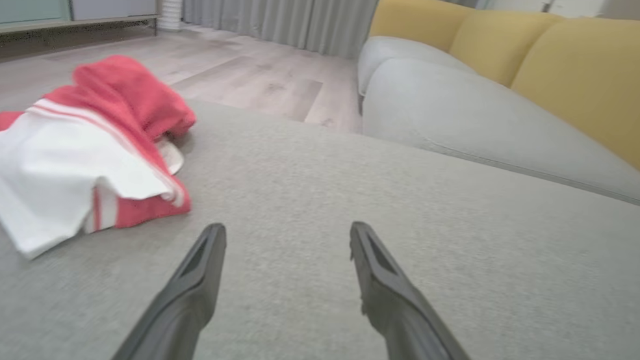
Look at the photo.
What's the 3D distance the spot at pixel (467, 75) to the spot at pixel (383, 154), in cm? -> 106.5 centimeters
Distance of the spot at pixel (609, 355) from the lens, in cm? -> 18.9 centimeters
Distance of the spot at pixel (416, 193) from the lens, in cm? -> 30.6 centimeters
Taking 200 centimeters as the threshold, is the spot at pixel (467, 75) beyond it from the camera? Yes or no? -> no
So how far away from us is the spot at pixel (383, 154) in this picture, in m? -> 0.385 meters
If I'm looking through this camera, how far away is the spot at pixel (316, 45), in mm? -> 3583 millimeters
